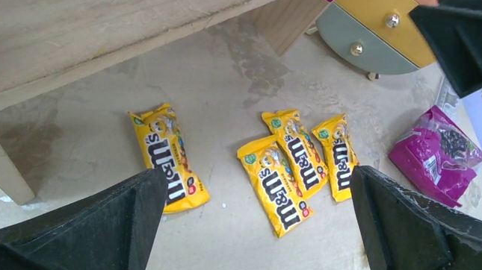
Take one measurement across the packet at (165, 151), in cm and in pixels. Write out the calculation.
Real span ≈ 11.9 cm
Opposite edges: (150, 111), (188, 209)
Span in pixels = √((188 − 150)² + (209 − 111)²) = 105 px
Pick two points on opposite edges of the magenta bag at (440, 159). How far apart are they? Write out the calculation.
Real span ≈ 12.8 cm
Opposite edges: (411, 130), (467, 187)
Span in pixels = √((467 − 411)² + (187 − 130)²) = 80 px
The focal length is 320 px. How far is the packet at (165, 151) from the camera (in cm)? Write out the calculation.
Distance from the camera = focal length × real span ÷ span in pixels = 320 × 11.9 ÷ 105 = 36.3 cm
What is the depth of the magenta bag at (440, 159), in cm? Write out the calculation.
Distance from the camera = focal length × real span ÷ span in pixels = 320 × 12.8 ÷ 80 = 51.2 cm
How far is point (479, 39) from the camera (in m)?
0.230
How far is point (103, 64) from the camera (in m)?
0.173
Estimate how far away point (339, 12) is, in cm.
50.1
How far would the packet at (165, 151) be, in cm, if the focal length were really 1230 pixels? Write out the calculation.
Distance from the camera = focal length × real span ÷ span in pixels = 1230 × 11.9 ÷ 105 = 139.4 cm
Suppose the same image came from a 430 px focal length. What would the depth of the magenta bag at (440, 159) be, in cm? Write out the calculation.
Distance from the camera = focal length × real span ÷ span in pixels = 430 × 12.8 ÷ 80 = 68.8 cm
